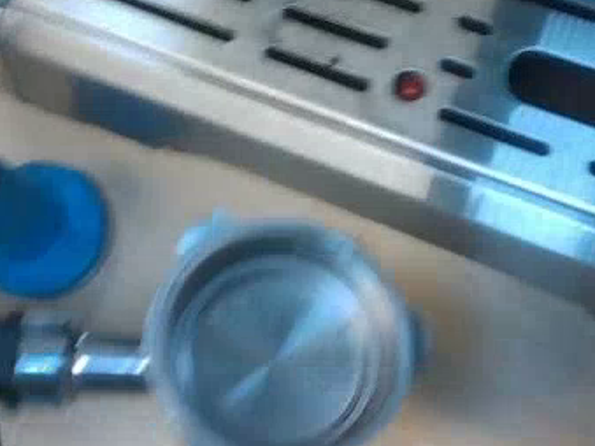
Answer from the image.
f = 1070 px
If I drew a straight line from the holder at pixel [283, 348] to the machine at pixel [465, 78], how long would it be?
A) 5.9 centimeters
B) 11.3 centimeters
B
How far would I have to move to get from pixel [474, 234] to pixel [358, 171] in a straight line?
A) 7.4 centimeters
B) 4.2 centimeters
B
The machine at pixel [465, 78] closer than 70 centimeters to the lens?
A) Yes
B) No
A
distance the tamper at pixel [34, 216] and pixel [281, 83]
A) 9.6 centimeters
B) 17.7 centimeters
A
Is the holder at pixel [283, 348] farther from the camera than the tamper at pixel [34, 216]?
A) Yes
B) No
B
Find the depth of pixel [358, 171].
A) 17.1 centimeters
B) 34.0 centimeters
B
